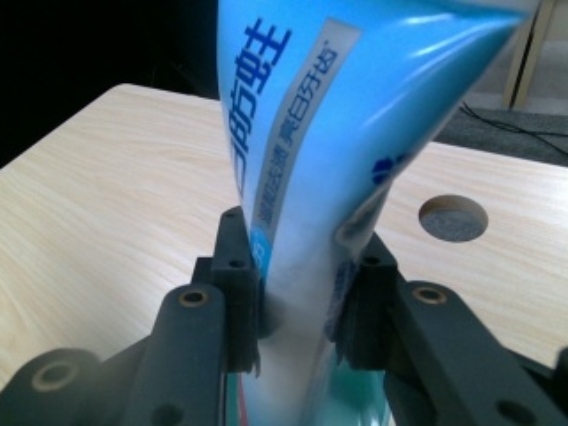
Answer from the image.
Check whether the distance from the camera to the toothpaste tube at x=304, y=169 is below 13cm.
Yes
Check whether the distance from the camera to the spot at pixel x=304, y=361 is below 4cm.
No
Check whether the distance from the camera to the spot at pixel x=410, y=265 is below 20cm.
No
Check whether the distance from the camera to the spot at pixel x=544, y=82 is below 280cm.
Yes
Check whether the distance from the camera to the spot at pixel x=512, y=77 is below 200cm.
Yes
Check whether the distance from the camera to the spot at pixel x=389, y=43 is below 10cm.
Yes
